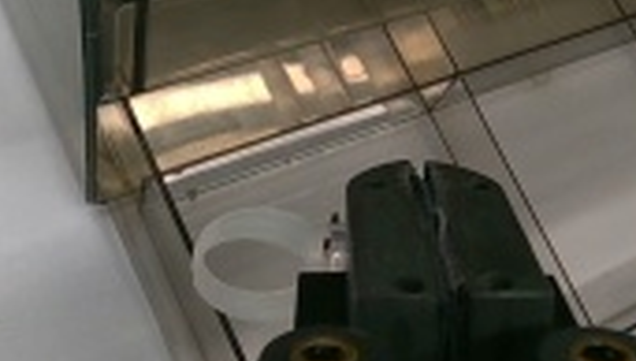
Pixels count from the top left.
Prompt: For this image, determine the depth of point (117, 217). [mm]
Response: About 169mm from the camera.

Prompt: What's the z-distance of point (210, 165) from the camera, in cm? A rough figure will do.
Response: Looks like 18cm.

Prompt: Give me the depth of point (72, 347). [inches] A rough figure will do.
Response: Looks like 6in.

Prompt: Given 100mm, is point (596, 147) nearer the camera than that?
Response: Nope.

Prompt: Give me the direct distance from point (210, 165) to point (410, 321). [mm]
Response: It comes to 100mm.

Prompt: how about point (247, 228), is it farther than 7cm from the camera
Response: Yep.

